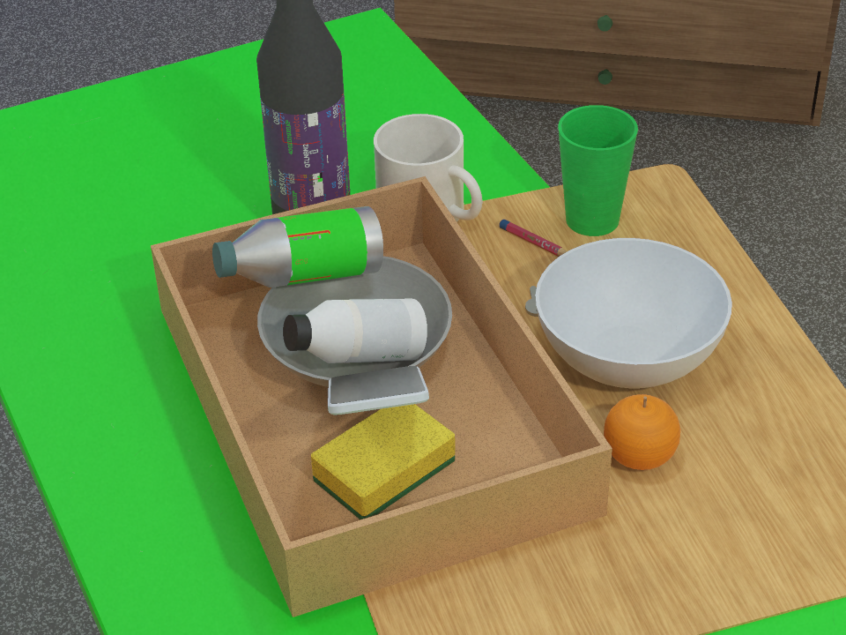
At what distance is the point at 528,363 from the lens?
52.72 inches

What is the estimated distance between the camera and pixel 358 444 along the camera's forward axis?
4.242ft

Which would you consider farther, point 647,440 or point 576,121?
point 576,121

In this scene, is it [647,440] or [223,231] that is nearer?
[647,440]

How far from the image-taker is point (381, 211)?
58.76 inches

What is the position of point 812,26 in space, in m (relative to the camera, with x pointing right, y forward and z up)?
(0.683, 2.846, 0.509)

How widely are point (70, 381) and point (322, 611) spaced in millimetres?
345

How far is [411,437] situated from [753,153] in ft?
6.164

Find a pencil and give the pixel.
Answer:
[531, 237]

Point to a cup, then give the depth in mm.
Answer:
[596, 168], 1480 mm

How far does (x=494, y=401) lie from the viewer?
1371 mm

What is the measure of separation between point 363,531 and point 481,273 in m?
0.304

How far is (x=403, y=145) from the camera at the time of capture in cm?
157.7

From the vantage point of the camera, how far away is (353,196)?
4.835 ft

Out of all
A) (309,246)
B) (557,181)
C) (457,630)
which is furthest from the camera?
(557,181)

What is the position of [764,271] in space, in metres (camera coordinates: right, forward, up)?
(0.582, 2.764, 0.079)

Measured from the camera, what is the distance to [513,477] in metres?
1.206

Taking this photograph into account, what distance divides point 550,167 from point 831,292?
58.2cm

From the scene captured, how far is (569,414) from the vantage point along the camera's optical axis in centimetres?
127.6
